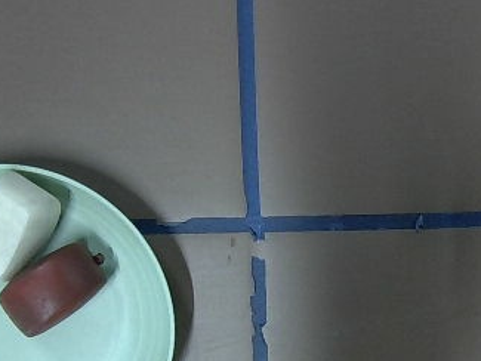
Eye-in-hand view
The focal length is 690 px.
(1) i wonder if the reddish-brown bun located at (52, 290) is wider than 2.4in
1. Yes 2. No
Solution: 2
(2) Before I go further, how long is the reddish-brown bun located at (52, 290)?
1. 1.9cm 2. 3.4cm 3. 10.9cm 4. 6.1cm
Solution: 4
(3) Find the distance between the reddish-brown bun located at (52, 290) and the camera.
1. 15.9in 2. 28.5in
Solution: 1
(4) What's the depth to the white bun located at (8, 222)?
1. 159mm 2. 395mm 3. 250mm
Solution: 2
